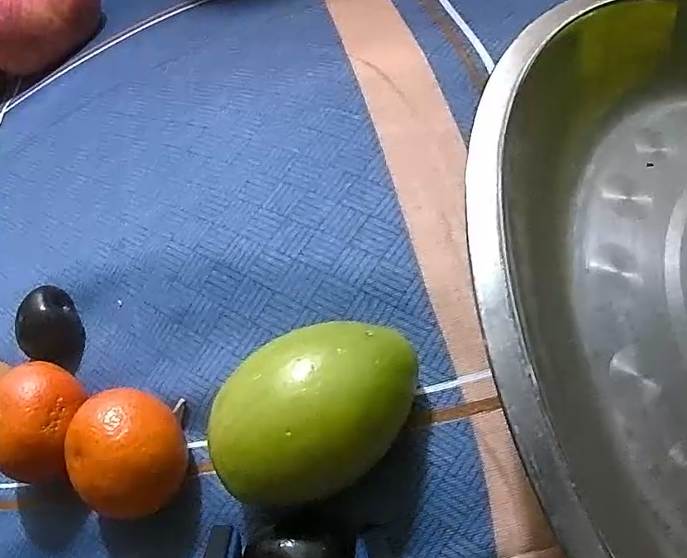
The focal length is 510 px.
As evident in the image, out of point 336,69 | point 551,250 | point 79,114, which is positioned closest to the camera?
point 551,250

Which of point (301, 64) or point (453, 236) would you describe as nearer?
point (453, 236)

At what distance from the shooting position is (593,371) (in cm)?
12.2

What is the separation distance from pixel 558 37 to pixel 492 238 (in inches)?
3.14

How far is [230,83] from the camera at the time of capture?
0.645 ft

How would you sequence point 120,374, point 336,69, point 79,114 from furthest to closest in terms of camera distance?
point 79,114
point 336,69
point 120,374

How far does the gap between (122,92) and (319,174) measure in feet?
0.41

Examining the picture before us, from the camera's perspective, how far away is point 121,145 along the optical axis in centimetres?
20.0

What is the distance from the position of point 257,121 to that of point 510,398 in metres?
0.14

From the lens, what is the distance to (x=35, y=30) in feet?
0.75

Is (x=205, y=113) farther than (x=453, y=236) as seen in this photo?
Yes

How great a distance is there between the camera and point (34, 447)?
0.404ft

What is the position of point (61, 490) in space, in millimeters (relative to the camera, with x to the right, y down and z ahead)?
(-97, 68, 142)

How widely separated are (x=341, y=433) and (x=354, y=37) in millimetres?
158

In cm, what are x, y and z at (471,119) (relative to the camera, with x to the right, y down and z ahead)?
(4.3, -5.5, 16.1)

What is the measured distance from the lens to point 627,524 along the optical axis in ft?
0.31

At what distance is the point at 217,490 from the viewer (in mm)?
131

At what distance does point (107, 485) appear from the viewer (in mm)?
112

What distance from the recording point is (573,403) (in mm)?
108

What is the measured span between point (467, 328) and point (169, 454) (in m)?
0.09

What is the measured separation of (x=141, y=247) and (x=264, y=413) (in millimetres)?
95

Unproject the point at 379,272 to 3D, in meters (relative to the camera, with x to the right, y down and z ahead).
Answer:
(0.010, -0.002, 0.145)

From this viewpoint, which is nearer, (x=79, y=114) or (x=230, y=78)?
(x=230, y=78)
